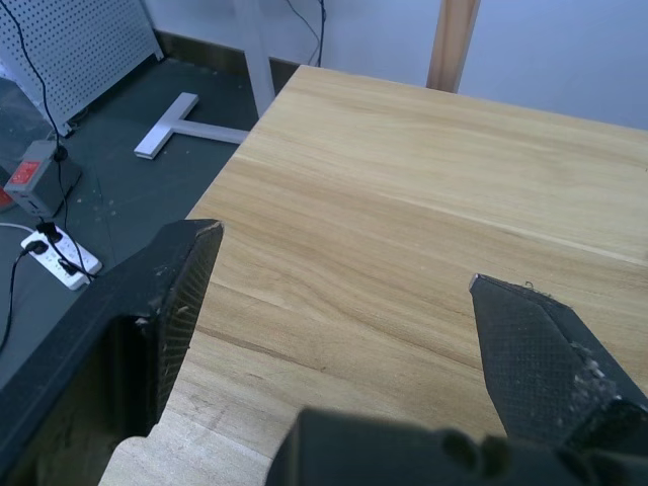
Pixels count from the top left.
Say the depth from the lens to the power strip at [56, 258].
approx. 111.5 centimetres
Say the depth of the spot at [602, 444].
approx. 6.2 centimetres
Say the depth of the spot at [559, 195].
approx. 22.8 centimetres
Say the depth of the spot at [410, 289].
approx. 21.2 centimetres
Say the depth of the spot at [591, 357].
approx. 6.6 centimetres
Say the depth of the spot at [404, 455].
approx. 5.0 centimetres
